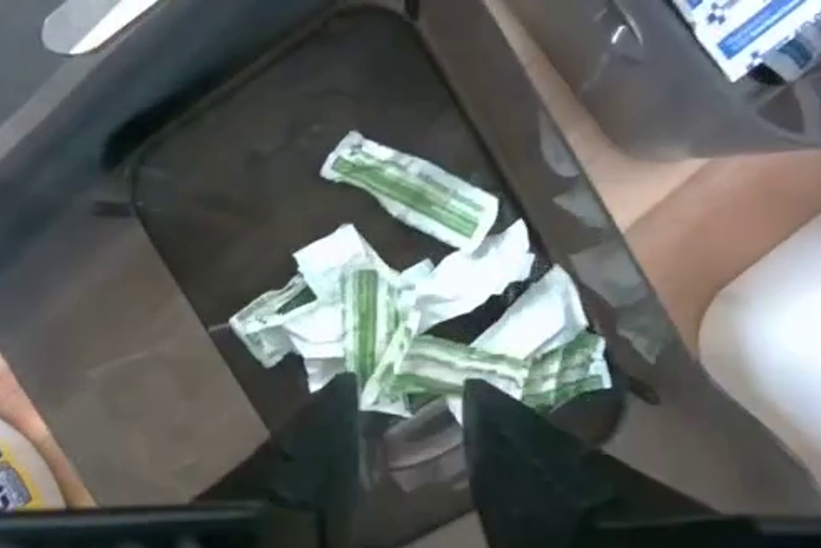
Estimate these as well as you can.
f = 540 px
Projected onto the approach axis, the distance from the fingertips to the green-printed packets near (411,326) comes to 67 millimeters.
